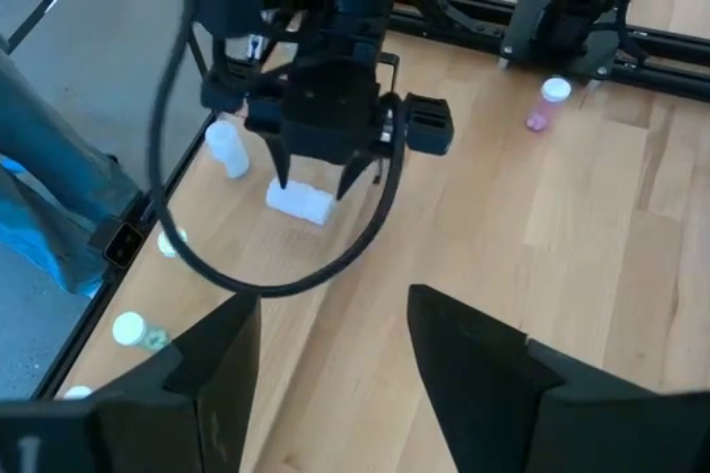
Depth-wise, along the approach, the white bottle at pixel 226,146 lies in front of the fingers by 33.0 cm.
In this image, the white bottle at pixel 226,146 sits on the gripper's left.
